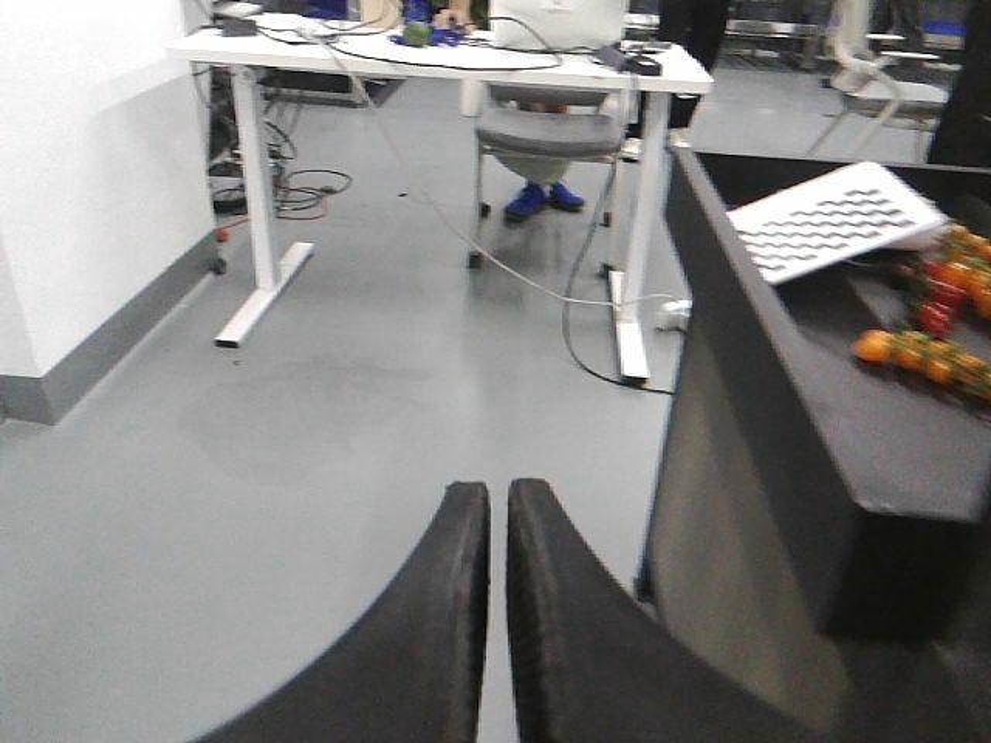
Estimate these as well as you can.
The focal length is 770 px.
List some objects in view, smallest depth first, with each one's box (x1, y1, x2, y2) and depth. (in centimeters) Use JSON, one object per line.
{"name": "orange tomato", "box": [954, 353, 986, 385], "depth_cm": 65.9}
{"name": "orange tomato", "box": [924, 356, 954, 385], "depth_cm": 67.2}
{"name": "orange tomato", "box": [895, 345, 924, 370], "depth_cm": 69.0}
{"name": "orange tomato", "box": [852, 330, 893, 362], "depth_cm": 69.9}
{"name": "orange tomato", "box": [966, 269, 991, 299], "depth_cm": 76.5}
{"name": "orange tomato", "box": [938, 260, 972, 288], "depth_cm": 76.8}
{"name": "white desk", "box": [167, 29, 712, 381], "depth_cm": 171.4}
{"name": "gray chair", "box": [474, 85, 626, 245], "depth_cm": 238.6}
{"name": "blue shoe", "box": [503, 181, 548, 223], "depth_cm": 304.9}
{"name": "blue shoe", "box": [550, 183, 585, 212], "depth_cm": 312.5}

